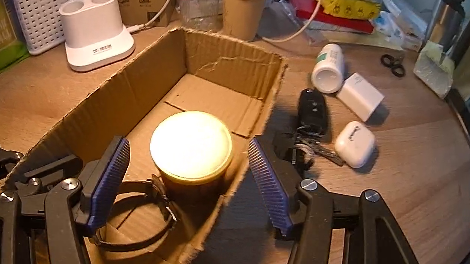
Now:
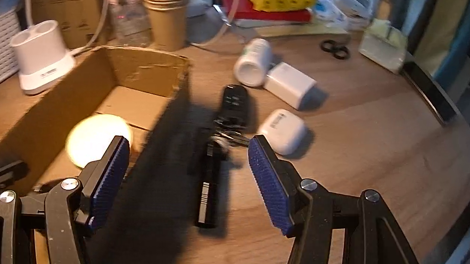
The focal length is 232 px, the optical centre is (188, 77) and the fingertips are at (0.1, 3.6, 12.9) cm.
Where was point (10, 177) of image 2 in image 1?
[60, 177]
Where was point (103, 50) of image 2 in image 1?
[180, 32]
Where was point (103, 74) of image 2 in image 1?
[175, 60]
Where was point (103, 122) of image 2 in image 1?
[197, 122]
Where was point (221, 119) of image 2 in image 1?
[304, 125]
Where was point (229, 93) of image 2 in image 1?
[309, 98]
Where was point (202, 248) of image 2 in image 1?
[278, 262]
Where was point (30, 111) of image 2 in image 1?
[91, 96]
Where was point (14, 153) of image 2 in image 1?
[67, 147]
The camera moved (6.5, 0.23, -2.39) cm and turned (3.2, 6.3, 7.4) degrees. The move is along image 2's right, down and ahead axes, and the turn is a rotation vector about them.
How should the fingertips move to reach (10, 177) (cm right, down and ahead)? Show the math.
In image 1: (60, 177)
Lens distortion: too large to triangulate
Estimated depth ≈ 15.3 cm
Right of the camera ≈ -16.6 cm
Down from the camera ≈ 9.3 cm
From the fingertips = (right, down, depth) − fingertips = (-16.6, 9.3, 15.3) − (0.1, 3.6, 12.9) = (-16.7, 5.7, 2.4) cm
Would the fingertips close on that exact spot? no
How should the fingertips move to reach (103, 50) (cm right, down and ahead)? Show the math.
In image 1: (180, 32)
Lens distortion: too large to triangulate
Estimated depth ≈ 27.6 cm
Right of the camera ≈ -10.8 cm
Down from the camera ≈ -3.4 cm
From the fingertips = (right, down, depth) − fingertips = (-10.8, -3.4, 27.6) − (0.1, 3.6, 12.9) = (-10.9, -7.0, 14.7) cm
Would the fingertips close on that exact spot? no
